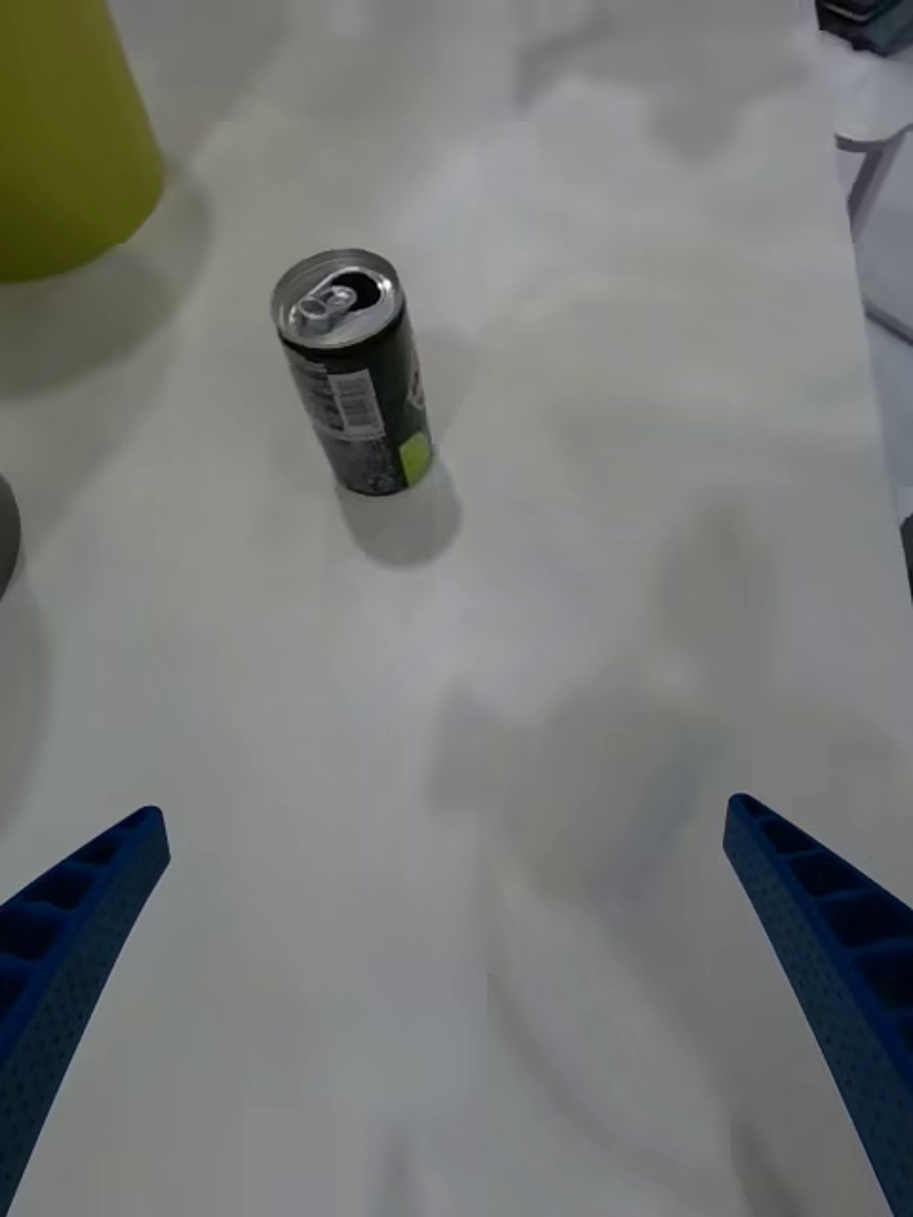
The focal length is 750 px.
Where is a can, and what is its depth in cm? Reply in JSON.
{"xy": [347, 335], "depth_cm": 28.0}
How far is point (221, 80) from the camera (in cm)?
53.7
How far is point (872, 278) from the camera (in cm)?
152.5
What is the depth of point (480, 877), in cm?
29.2
